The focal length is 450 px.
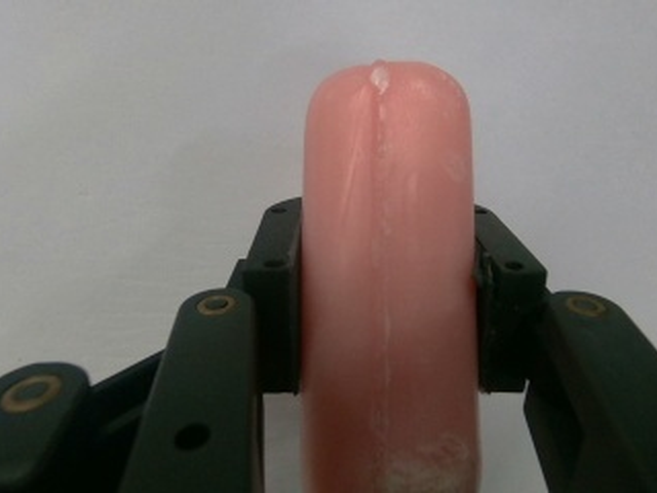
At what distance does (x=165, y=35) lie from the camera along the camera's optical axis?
13.0cm

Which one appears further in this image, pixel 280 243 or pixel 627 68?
pixel 627 68

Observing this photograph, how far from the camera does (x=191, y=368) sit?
0.205ft

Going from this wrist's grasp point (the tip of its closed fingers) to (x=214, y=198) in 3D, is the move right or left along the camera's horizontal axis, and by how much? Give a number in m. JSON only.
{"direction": "left", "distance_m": 0.041}

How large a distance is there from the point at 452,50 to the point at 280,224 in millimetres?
82

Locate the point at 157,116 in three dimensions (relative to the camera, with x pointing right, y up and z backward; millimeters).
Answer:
(-48, 37, -127)

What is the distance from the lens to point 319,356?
81 mm

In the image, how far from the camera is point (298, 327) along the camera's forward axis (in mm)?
85

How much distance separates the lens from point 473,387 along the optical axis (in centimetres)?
7.9

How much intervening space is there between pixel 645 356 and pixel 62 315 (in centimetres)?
12.9

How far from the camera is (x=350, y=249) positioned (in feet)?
0.26

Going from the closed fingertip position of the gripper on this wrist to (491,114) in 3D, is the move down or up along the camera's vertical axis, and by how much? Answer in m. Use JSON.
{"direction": "up", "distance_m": 0.035}

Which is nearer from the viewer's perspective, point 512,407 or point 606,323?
point 606,323

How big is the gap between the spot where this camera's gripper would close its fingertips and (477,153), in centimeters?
4.8

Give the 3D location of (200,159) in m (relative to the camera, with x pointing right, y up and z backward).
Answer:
(-0.036, 0.024, -0.127)

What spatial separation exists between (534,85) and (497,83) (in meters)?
0.01

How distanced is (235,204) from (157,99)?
1.47 inches

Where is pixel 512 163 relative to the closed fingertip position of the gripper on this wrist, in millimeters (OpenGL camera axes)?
(46, 20, -24)

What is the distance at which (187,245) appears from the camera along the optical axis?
0.12 metres

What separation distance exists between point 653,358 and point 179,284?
106 mm

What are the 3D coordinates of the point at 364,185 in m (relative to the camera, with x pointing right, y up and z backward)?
(0.006, 0.011, -0.079)

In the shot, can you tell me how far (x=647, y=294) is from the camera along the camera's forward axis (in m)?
0.13

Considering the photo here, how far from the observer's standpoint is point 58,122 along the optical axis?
126 millimetres

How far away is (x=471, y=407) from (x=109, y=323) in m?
0.09
